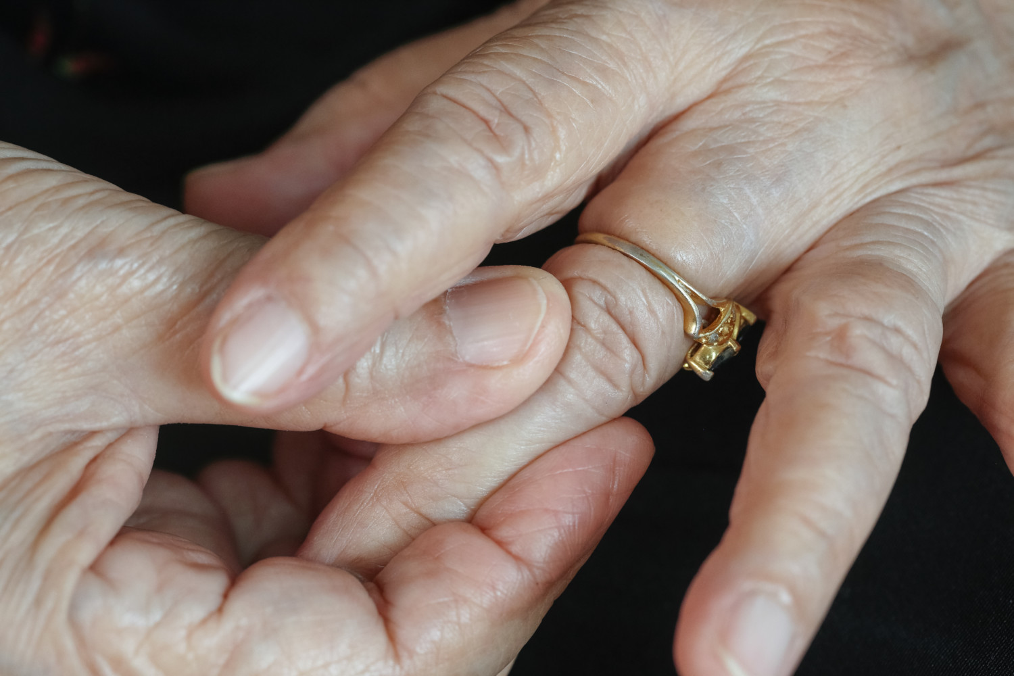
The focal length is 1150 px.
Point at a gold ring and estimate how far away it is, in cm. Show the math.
Position in the image: (693, 303)
Edge pixels: (586, 232), (736, 351)
Size in pixels = sqrt((736 - 586)**2 + (351 - 232)**2) = 191 px
Physical size ~ 2.3 cm
Distance from the camera = focal length * physical size / size in pixels = 1150 * 2.3 / 191 = 13.8 cm
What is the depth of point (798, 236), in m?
0.144
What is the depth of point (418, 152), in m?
0.115
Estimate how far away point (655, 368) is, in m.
0.137
